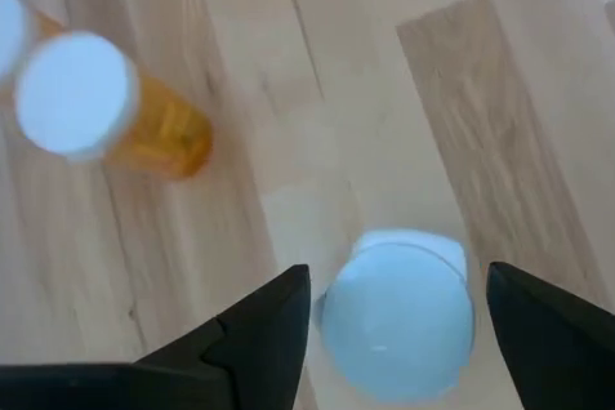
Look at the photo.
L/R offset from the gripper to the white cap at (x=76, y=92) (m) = 0.111 left
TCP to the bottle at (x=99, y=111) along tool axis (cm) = 5.2
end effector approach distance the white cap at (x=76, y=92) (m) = 0.056
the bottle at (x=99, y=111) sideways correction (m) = 0.102 left
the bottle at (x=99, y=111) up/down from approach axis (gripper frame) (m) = 0.039 up
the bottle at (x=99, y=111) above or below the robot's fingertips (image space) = above
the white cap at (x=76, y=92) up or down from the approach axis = up
